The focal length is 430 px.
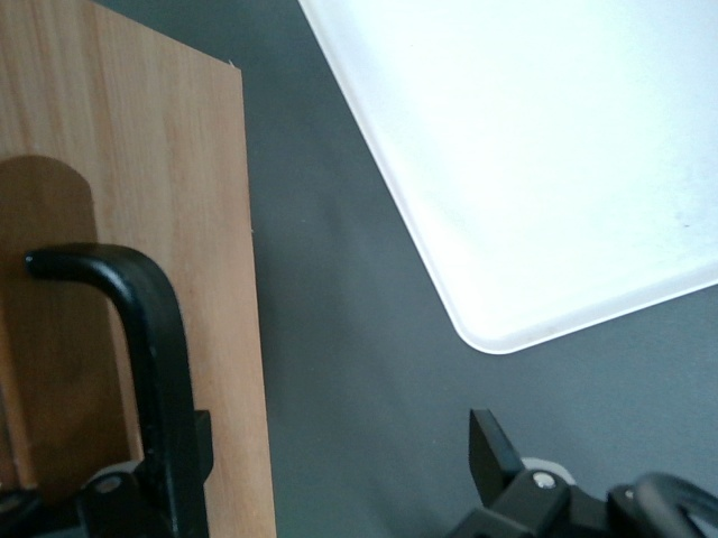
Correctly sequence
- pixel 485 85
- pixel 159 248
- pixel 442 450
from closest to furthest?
pixel 159 248 < pixel 485 85 < pixel 442 450

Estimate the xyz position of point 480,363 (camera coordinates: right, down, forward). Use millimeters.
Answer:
(99, 80, 366)

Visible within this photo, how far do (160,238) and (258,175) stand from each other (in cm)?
24.5

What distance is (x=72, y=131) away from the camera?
121mm

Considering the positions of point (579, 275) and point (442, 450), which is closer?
point (579, 275)

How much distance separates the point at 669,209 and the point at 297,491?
423mm

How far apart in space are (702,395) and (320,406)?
0.317 metres

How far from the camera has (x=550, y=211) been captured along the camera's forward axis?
32.4 centimetres

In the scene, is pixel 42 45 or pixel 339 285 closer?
pixel 42 45

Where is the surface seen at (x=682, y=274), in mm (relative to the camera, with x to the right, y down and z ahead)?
(230, 3, 310)

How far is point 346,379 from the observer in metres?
0.405

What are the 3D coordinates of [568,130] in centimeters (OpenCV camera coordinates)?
(14.7, -10.0, 30.9)

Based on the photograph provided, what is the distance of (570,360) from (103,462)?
32.7 centimetres

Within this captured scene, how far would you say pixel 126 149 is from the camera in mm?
138

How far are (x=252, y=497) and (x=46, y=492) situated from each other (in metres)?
0.104

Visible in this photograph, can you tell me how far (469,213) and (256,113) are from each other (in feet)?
0.654

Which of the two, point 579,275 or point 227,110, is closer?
point 227,110

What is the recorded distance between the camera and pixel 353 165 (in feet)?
1.172

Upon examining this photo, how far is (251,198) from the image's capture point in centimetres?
39.0

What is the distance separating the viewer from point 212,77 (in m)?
0.182

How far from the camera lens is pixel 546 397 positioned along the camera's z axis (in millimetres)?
357

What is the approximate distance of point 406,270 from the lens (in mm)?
365

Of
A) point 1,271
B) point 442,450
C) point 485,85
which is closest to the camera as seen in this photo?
point 1,271
